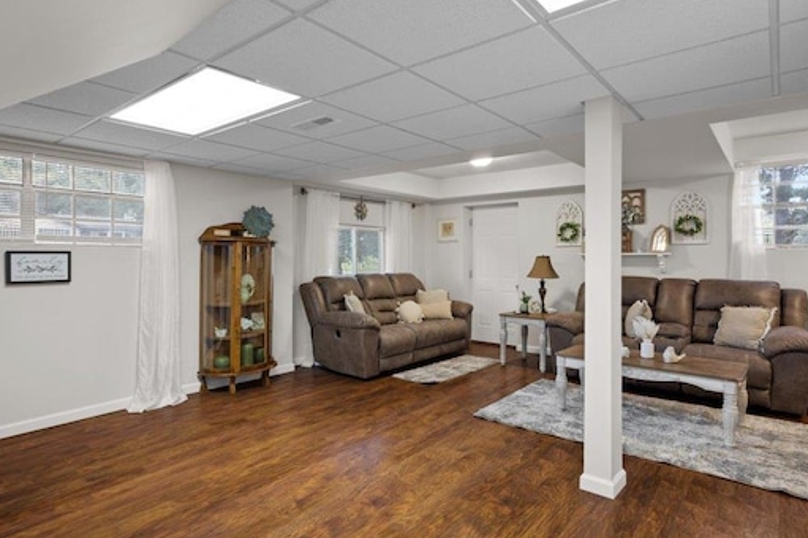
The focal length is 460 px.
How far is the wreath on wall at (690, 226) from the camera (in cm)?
534.4
